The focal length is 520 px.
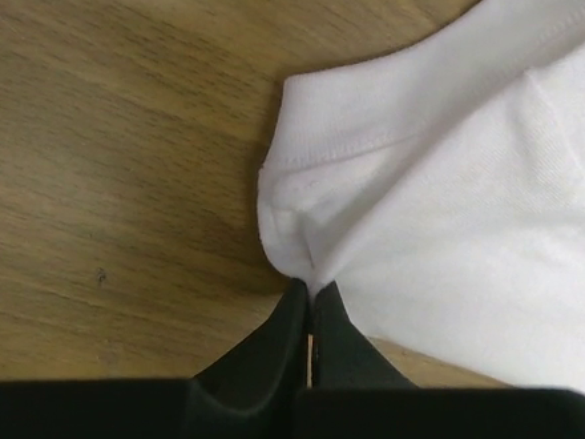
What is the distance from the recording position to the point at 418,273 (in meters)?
0.154

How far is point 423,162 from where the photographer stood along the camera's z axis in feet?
0.452

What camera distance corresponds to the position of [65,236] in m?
0.140

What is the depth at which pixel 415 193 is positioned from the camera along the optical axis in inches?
5.51

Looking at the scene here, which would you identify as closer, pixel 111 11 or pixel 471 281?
pixel 111 11

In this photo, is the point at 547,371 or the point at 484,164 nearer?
the point at 484,164

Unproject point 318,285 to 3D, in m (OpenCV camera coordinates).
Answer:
(0.007, 0.017, 0.138)

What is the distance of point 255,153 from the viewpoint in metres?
0.140

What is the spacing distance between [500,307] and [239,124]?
3.96 inches

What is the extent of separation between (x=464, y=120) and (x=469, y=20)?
2.6 centimetres

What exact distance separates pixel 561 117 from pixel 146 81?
0.111 meters

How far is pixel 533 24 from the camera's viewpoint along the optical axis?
136 millimetres

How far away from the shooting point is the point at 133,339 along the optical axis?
153 millimetres

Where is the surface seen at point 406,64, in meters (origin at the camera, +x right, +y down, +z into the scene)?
(0.030, -0.041, 0.136)

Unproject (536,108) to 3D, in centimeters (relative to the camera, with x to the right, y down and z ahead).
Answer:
(6.6, -3.0, 13.7)

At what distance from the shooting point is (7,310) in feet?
0.474

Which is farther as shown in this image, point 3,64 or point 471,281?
point 471,281

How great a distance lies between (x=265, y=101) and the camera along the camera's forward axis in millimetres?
135

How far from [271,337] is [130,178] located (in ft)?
0.205

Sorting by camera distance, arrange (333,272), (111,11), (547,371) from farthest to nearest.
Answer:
(547,371) → (333,272) → (111,11)

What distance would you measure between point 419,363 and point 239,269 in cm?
7.1

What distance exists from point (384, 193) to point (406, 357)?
0.061m

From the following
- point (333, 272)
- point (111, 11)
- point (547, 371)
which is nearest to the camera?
point (111, 11)
